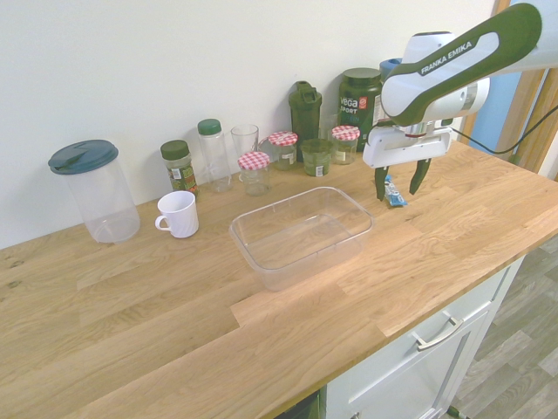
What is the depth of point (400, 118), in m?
0.555
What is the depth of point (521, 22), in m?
0.375
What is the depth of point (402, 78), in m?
0.532
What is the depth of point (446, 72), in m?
0.463
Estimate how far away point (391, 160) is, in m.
0.727
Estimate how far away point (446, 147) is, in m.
0.751
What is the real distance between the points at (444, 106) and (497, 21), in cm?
15.9
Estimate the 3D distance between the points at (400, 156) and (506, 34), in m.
0.352
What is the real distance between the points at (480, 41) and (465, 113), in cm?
18.0
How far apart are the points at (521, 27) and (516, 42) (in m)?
0.015
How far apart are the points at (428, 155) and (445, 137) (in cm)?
5.0
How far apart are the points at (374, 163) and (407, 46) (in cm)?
22.4
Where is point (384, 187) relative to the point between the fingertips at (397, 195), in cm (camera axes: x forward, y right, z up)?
-4.2, -4.4, 1.8
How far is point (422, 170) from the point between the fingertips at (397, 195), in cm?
8.0
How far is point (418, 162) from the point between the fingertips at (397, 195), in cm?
9.1
